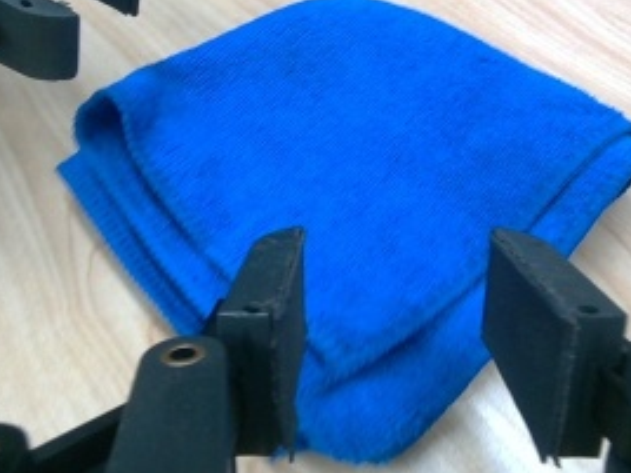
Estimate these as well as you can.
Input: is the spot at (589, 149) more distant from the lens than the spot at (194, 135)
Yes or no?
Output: no
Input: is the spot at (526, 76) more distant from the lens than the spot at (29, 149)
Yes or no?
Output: no
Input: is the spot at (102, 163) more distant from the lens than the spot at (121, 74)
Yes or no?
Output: no
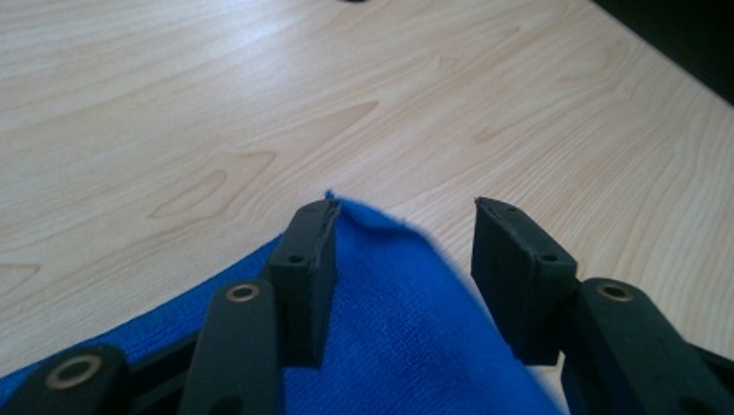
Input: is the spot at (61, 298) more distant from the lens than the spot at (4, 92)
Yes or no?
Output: no
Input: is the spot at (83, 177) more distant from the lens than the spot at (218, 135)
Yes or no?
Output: no
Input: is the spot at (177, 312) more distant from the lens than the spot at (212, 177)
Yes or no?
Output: no
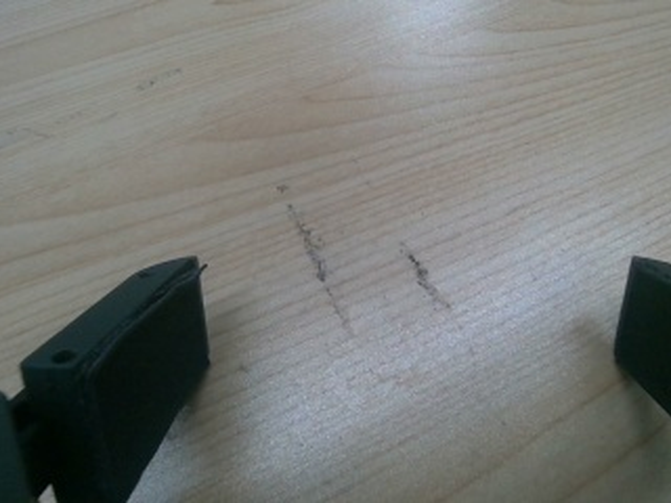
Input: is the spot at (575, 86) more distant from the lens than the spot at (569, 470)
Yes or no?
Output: yes
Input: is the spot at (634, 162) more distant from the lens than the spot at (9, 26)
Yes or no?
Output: no
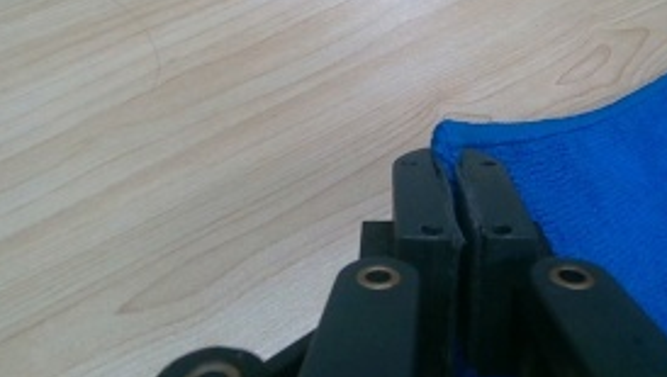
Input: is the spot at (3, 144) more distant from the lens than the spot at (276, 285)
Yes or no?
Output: yes
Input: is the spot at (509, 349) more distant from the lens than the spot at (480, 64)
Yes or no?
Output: no
